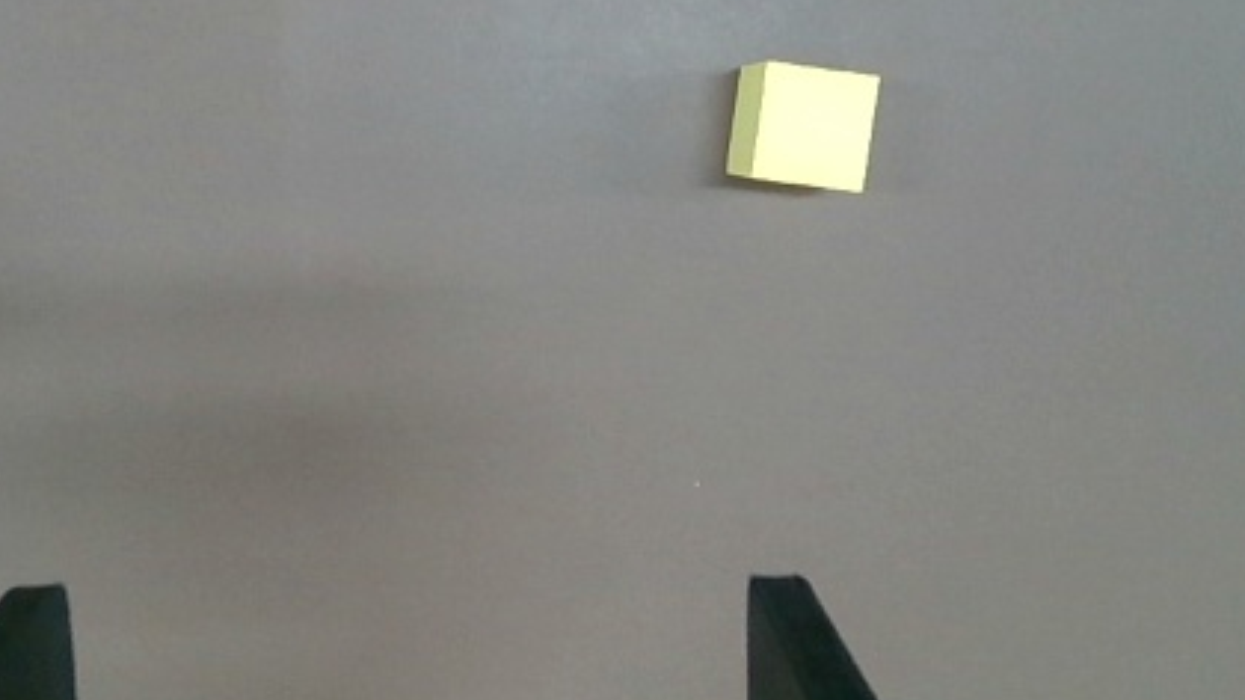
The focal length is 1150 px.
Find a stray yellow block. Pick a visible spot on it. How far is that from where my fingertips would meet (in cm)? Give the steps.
Where the fingertips would meet: at (411, 600), depth ≈ 16.4 cm
Stray yellow block: at (807, 120), depth ≈ 59.6 cm
Ahead = object depth - fingertip depth = 59.6 - 16.4 = 43.2 cm
Right of the fingertips ≈ 17.7 cm
Down from the fingertips ≈ -9.2 cm
Total distance = √(ahead² + right² + down²) = √(43.2² + 17.7² + (-9.2)²) = 47.6 cm
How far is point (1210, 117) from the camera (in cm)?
65.9
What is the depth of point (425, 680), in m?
0.677
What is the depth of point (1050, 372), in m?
0.669
